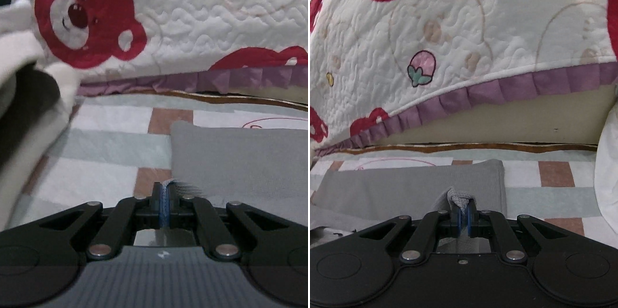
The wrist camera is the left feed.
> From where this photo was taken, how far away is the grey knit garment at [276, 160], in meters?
0.283 meters
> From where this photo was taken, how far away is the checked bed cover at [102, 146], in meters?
0.315 meters
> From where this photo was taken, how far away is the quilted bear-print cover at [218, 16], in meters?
0.287 meters
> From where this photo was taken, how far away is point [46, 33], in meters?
0.348 meters
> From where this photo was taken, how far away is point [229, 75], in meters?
0.364 meters
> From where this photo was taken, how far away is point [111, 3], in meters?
0.298 meters
